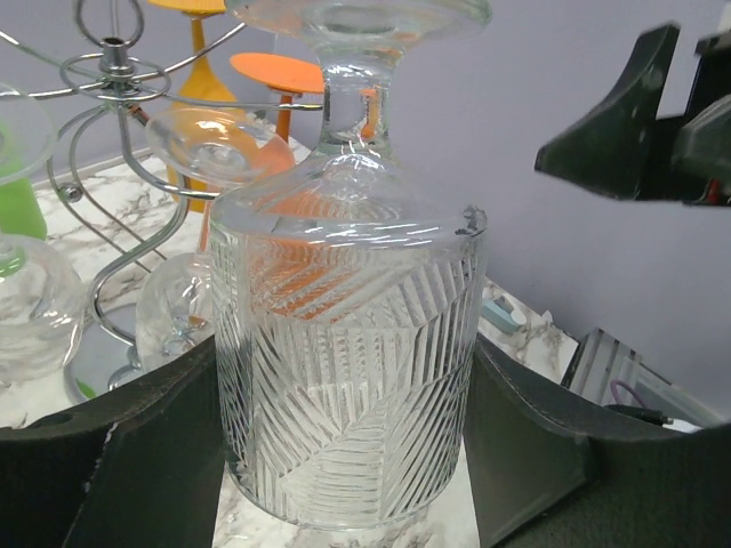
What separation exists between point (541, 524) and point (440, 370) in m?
0.036

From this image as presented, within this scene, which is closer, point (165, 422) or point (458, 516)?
point (165, 422)

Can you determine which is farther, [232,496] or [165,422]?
[232,496]

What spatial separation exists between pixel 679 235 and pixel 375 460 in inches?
26.37

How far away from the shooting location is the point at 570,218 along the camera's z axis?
0.679 meters

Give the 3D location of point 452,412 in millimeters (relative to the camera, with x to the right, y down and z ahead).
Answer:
(20, 32, 109)

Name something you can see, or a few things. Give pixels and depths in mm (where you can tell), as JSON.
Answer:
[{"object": "rack", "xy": [112, 80], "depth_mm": 254}, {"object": "clear ribbed wine glass", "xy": [348, 365]}]

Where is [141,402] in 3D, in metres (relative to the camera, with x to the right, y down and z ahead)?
(-0.044, 0.024, 0.085)

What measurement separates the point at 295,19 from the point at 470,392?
97 mm

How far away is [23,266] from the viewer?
248 millimetres

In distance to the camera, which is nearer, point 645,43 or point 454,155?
point 645,43

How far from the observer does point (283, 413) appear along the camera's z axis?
0.318 ft

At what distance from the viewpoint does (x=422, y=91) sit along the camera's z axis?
712 millimetres

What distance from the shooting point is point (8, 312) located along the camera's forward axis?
0.243m

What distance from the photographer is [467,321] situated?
0.103 metres

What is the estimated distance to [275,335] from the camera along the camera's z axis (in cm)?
9.1

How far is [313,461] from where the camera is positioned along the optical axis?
0.100 m

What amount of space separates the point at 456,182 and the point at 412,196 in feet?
2.263
